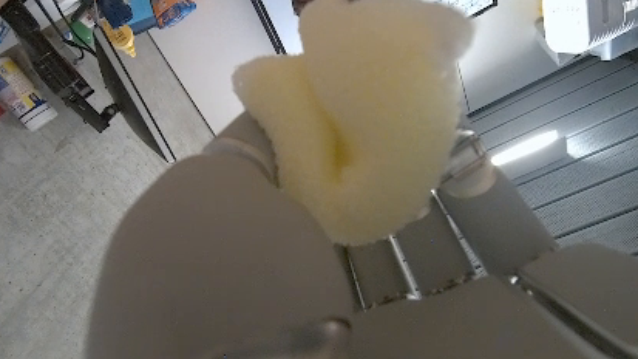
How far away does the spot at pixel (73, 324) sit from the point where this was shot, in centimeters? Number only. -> 103.9
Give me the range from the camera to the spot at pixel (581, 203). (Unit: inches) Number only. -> 63.8
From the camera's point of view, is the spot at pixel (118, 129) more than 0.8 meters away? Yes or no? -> yes
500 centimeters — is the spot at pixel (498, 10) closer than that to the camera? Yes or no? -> yes
